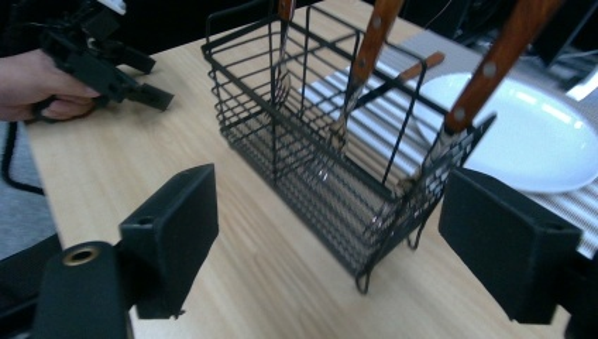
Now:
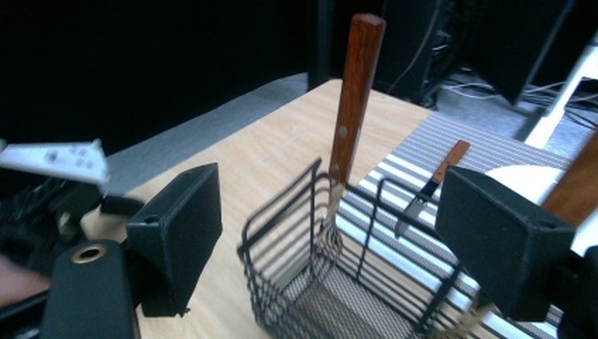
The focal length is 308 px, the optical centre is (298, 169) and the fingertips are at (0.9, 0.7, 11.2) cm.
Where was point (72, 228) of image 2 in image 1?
[97, 47]
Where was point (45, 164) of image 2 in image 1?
out of view
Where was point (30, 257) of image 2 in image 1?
[68, 57]
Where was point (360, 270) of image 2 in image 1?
[302, 117]
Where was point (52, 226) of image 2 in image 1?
[83, 41]
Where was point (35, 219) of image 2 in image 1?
[72, 33]
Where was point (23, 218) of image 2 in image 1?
[63, 28]
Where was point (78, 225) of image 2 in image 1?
[100, 47]
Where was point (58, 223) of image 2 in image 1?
[87, 40]
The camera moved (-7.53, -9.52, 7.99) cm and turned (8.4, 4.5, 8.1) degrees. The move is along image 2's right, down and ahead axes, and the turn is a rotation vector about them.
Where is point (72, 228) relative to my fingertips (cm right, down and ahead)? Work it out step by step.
Match in image 1: (97, 47)
Lens distortion: small
Without the rotation = (97, 47) rotated by (-8.4, -4.5, -8.1) degrees = (57, 122)
Shift in y = 122 - 228 = -106 px
Pixels from centre = 122 - 169 = -47 px
Depth = (focal length × move down - pixels from centre × move ahead) / shift = (308 × (-9.52) - (-47) × 7.99) / (-106) = (-2932.16 - (-375.53)) / (-106) = -2556.63 / (-106) = 24.1 cm
Right of the camera ≈ -17.9 cm
Down from the camera ≈ 4.7 cm
From the fingertips = (right, down, depth) - fingertips = (-17.9, 4.7, 24.1) - (0.9, 0.7, 11.2) = (-18.8, 4.0, 12.9) cm
If I closed now, would that point be between the fingertips? no
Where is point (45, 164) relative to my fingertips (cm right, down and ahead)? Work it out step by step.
Match in image 1: out of view, so can't triangulate
Depth ≈ 21.5 cm
Right of the camera ≈ -17.9 cm
Down from the camera ≈ -0.3 cm
From the fingertips = (right, down, depth) - fingertips = (-17.9, -0.3, 21.5) - (0.9, 0.7, 11.2) = (-18.8, -1.0, 10.3) cm
If I closed now, would that point be between the fingertips? no
